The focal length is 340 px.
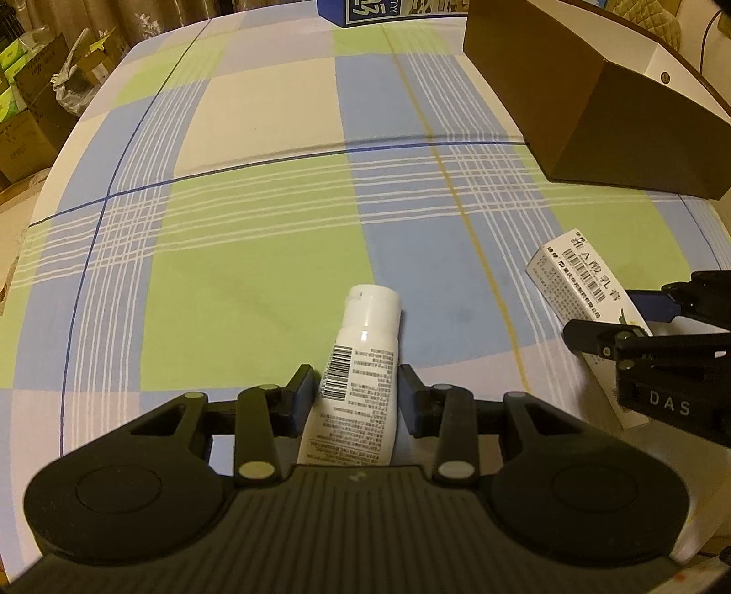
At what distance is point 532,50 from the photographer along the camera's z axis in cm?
20.8

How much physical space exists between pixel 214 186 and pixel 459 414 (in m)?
0.237

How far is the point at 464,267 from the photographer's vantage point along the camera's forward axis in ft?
0.673

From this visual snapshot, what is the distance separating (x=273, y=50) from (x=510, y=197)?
0.341 m

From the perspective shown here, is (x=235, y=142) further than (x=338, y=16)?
No

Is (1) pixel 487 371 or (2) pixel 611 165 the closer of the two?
(1) pixel 487 371

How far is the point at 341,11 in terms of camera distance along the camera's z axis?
1.157ft

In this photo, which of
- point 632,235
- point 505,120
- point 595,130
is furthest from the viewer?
point 505,120

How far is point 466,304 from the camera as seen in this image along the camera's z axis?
193 mm

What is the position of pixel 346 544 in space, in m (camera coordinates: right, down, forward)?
(-0.002, 0.040, 0.043)

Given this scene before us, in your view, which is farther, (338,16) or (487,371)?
(338,16)

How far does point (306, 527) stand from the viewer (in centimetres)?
4.6

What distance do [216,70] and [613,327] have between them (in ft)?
1.517

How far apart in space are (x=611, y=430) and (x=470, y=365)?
0.106m

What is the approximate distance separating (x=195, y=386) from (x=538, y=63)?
0.345m

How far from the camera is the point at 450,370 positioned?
6.86 inches

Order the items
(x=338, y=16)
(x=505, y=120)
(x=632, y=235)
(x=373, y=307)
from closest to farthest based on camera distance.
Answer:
(x=373, y=307), (x=632, y=235), (x=505, y=120), (x=338, y=16)

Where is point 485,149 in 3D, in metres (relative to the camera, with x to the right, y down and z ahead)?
(0.109, -0.120, 0.258)

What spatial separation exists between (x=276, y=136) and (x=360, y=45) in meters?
0.206

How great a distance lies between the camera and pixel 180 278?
0.668 feet

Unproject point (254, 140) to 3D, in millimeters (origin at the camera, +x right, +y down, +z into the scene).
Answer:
(-88, -129, 262)

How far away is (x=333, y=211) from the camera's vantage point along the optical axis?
22.6cm

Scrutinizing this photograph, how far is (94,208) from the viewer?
0.776ft
